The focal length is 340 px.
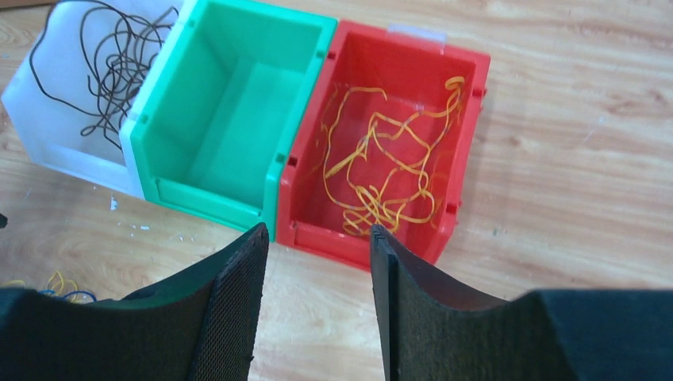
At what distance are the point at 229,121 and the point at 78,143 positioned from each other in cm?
15.0

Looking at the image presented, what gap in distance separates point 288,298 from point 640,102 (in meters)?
0.371

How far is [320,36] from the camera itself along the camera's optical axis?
0.267 m

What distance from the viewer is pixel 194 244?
1.025 feet

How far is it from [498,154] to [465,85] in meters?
0.085

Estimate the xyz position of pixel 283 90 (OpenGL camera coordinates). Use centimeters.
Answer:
(-5.0, 9.8, -34.3)

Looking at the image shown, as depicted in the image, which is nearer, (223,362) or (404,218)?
(223,362)

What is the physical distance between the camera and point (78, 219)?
0.327 meters

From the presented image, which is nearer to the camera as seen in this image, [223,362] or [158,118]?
[223,362]

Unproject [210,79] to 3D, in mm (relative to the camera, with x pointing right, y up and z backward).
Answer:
(-114, 102, -317)

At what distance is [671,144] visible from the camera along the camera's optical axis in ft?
0.998

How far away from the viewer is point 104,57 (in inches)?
13.23

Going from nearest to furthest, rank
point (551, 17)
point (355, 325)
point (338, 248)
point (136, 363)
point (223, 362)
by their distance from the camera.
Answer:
point (136, 363)
point (223, 362)
point (338, 248)
point (355, 325)
point (551, 17)

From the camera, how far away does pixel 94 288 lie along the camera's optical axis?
0.308 meters

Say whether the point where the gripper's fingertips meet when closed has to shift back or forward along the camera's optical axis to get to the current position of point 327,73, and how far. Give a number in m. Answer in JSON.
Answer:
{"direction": "forward", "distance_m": 0.108}

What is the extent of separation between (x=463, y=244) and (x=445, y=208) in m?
0.088

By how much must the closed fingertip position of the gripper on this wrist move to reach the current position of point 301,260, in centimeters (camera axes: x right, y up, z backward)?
(-2.2, -4.4, -15.3)

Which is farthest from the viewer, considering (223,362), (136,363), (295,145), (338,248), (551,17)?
(551,17)

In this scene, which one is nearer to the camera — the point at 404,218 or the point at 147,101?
the point at 147,101

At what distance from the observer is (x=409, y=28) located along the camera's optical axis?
10.35 inches

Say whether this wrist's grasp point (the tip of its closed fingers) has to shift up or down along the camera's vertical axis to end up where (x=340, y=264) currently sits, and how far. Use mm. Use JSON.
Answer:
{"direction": "down", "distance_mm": 47}

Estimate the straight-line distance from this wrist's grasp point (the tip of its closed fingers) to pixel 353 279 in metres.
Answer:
0.159

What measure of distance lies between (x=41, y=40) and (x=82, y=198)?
142mm

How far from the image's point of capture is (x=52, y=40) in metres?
0.289

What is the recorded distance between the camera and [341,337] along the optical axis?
283 millimetres

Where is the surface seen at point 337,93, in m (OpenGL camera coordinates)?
(0.004, 0.081, -0.290)

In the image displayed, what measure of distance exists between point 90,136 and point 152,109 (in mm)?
133
